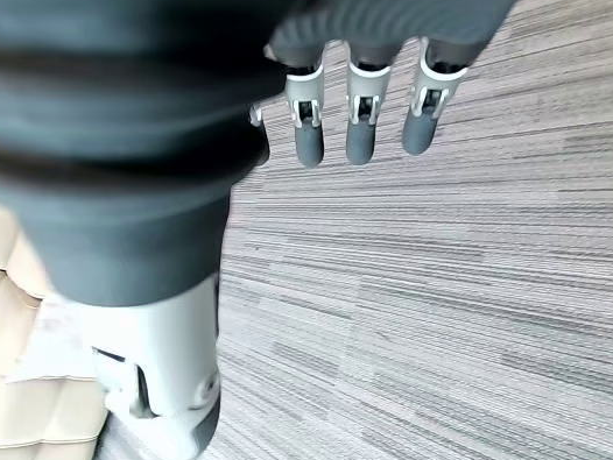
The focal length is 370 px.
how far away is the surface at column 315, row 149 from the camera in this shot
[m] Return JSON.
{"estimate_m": 0.19}
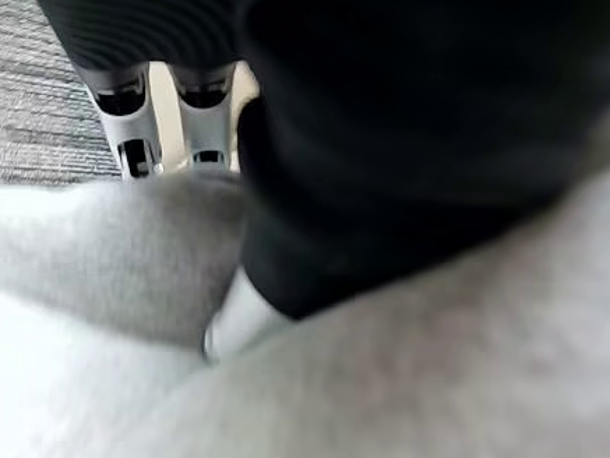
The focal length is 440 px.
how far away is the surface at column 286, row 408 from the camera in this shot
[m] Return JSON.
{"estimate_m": 0.07}
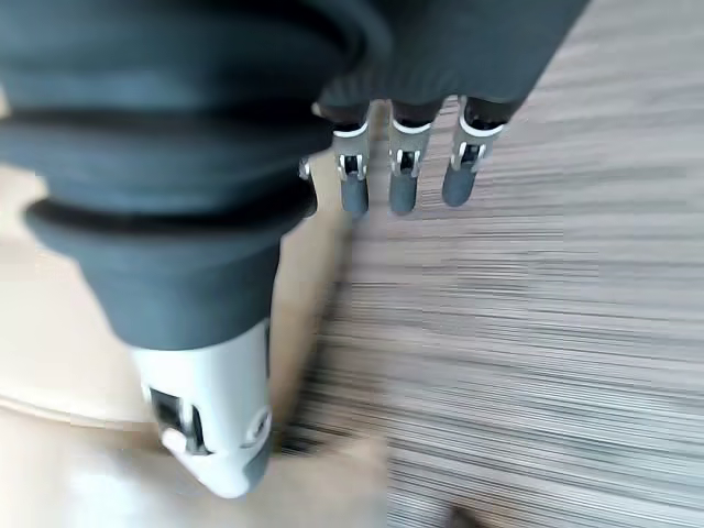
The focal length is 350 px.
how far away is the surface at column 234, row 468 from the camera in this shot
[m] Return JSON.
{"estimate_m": 0.09}
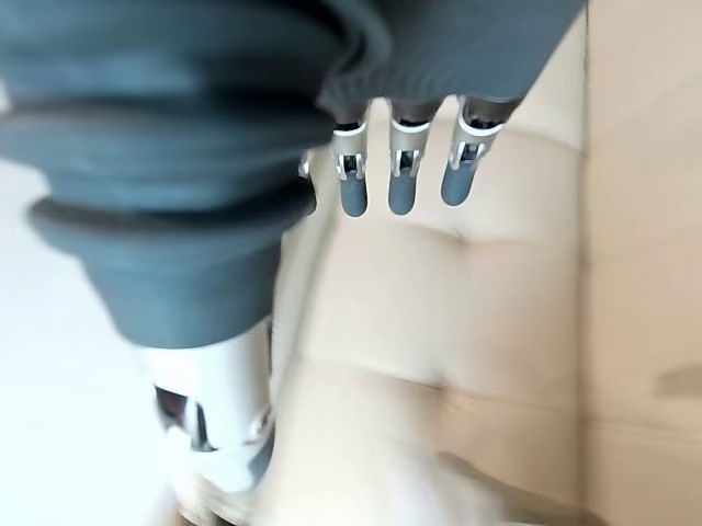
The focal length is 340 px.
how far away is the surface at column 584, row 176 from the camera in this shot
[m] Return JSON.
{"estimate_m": 0.51}
